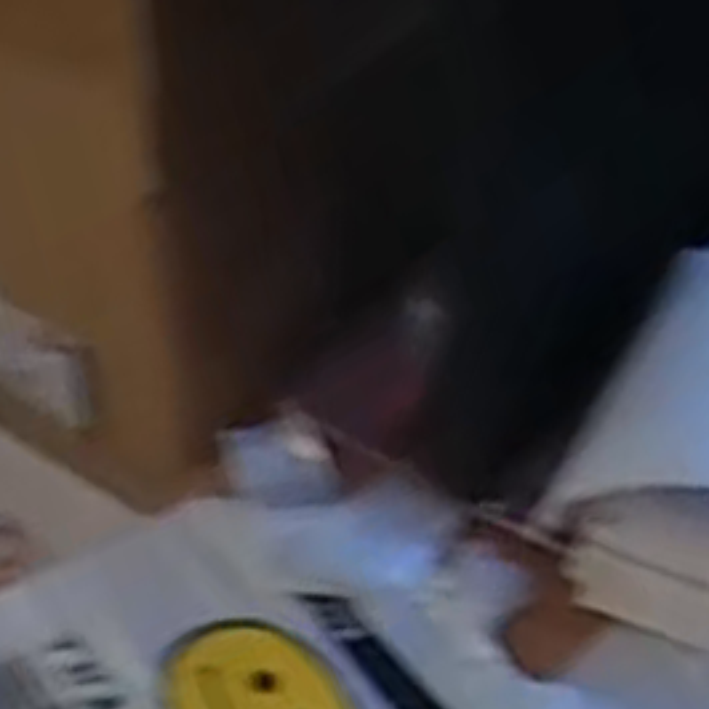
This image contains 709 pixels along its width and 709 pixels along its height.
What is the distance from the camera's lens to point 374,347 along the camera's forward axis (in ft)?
2.447

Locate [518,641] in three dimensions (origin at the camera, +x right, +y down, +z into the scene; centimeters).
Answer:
(7.1, 12.3, 71.8)

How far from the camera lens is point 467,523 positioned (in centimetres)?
76.6

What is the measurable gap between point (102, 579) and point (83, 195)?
0.173m

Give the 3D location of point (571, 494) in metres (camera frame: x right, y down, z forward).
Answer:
(0.094, 0.061, 0.730)

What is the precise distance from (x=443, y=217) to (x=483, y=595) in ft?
0.545

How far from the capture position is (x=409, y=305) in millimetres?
723

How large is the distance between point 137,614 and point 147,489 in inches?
4.53

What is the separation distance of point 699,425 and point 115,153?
260mm

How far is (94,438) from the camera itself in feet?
2.733

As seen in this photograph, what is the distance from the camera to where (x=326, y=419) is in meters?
0.805

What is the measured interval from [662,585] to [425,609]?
0.103m

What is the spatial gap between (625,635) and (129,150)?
11.53 inches

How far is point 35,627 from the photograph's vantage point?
0.728 m

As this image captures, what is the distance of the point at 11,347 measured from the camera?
0.828 metres

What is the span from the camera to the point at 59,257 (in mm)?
747

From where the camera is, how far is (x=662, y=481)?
0.696 meters

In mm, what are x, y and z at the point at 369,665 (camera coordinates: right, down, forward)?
(7, 134, 719)
